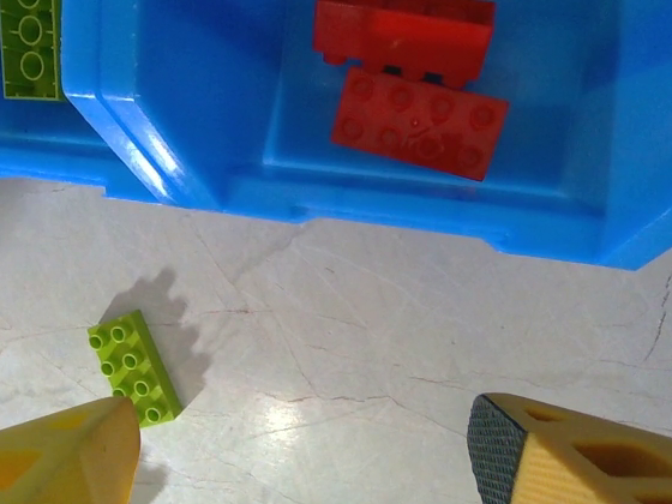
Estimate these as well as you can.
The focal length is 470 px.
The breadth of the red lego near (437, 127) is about three centimetres.
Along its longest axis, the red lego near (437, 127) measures six centimetres.
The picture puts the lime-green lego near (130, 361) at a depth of twenty-six centimetres.
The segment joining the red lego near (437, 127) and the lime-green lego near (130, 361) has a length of twenty centimetres.
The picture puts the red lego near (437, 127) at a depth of eighteen centimetres.
